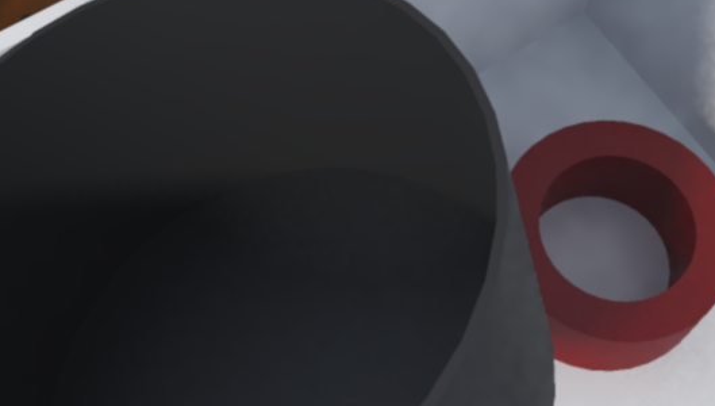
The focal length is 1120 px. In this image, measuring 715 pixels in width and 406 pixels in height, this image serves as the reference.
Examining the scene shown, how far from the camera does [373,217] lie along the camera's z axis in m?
0.43

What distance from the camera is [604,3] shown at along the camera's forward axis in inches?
24.18

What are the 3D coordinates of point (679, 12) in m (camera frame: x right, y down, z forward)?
(0.162, -0.095, 0.558)

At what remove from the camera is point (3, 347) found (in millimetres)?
402

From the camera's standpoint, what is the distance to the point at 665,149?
0.55 metres

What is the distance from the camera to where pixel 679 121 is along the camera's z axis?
0.61 m

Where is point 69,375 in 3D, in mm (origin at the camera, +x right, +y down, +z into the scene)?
(-111, 66, 431)

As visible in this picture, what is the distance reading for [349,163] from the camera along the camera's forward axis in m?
0.44

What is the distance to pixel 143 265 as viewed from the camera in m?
0.45

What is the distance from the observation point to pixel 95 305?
1.463 ft

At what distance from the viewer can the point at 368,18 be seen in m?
0.35
